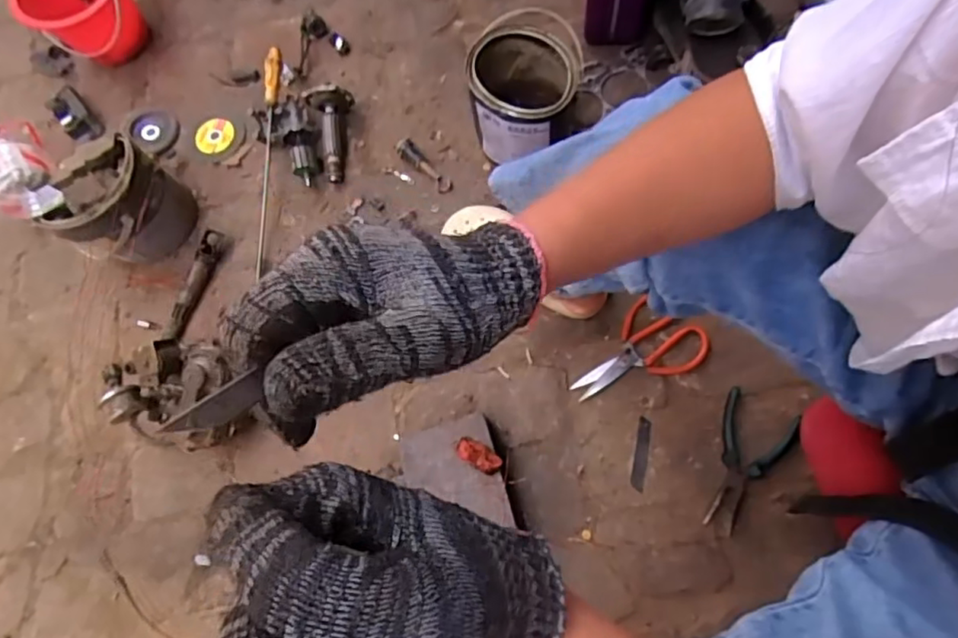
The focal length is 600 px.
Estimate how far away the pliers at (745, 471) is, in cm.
79.5
